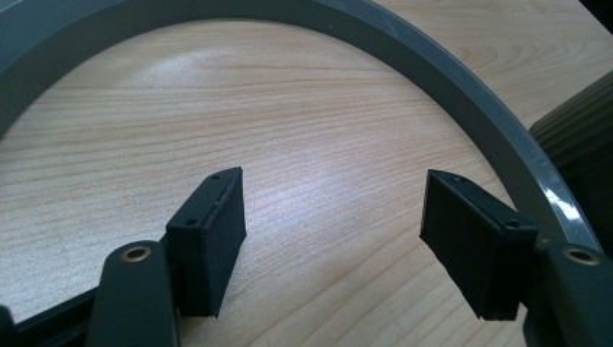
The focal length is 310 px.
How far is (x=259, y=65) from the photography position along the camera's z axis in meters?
0.146

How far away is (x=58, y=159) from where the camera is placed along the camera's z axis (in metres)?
0.094

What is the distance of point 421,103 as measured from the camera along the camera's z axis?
0.604 ft

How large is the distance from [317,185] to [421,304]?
61 mm

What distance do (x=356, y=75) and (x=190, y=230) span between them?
13.7 cm

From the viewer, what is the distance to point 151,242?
66 mm

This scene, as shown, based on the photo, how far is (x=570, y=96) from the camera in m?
0.285

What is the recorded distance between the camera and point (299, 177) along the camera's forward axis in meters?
0.126

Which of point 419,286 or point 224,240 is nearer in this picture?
point 224,240

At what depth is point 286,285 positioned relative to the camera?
104 millimetres

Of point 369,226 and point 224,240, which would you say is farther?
point 369,226

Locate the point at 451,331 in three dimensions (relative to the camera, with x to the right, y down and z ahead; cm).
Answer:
(5.6, 6.1, 12.0)

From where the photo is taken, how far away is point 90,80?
0.110 meters

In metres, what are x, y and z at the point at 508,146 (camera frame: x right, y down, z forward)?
(0.113, -0.015, 0.175)

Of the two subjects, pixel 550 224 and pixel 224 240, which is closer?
pixel 224 240

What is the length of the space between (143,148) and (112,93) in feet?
0.081

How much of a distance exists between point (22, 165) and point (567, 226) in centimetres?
22.3

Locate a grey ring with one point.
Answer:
(464,109)
